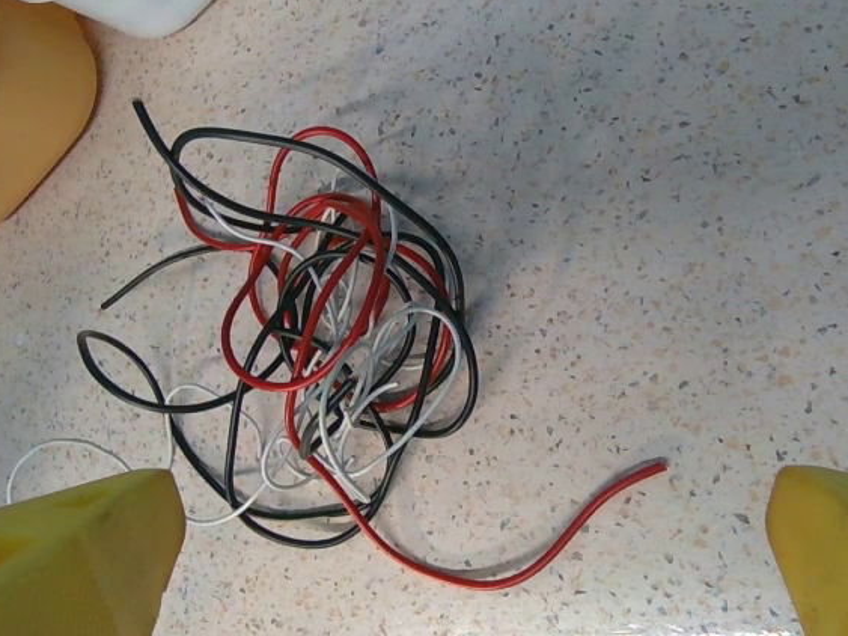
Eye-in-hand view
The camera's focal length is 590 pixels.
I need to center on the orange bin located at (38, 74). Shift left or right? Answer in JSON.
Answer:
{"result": "left"}
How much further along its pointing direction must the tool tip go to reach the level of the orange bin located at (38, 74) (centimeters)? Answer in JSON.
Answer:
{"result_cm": 24}
